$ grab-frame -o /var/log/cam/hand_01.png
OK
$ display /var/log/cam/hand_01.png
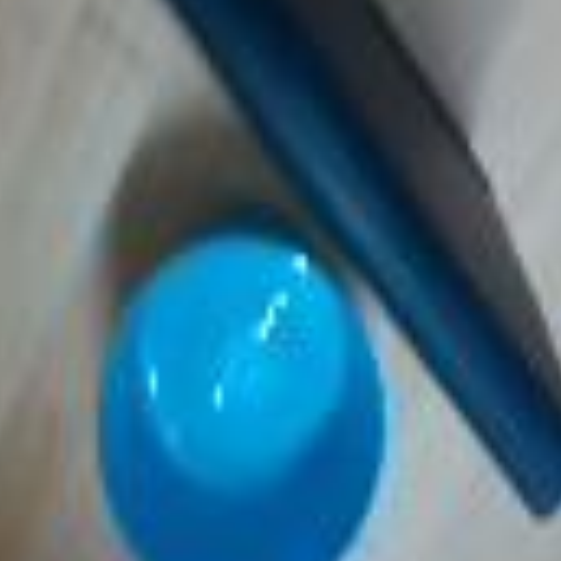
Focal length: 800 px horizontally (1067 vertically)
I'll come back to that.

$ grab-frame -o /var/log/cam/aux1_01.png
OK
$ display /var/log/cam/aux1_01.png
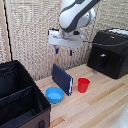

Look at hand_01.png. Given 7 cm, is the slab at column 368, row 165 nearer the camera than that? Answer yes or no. No
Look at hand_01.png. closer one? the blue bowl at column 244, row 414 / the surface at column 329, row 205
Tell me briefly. The surface at column 329, row 205 is in front.
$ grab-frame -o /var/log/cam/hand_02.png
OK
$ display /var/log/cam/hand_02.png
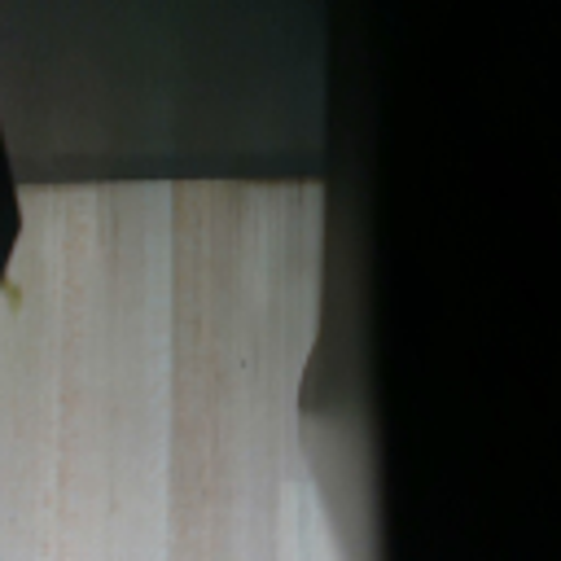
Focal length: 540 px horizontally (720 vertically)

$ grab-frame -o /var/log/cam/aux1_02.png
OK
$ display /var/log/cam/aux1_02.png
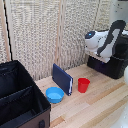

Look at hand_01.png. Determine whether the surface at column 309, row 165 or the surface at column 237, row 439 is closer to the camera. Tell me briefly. Should be the surface at column 309, row 165.
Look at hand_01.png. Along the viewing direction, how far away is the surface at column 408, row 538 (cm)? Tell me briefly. 38.8 cm from the camera.
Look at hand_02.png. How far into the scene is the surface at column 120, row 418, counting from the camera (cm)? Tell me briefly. I'd say 16.2 cm.
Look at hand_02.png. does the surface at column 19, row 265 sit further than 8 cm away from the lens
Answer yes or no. Yes
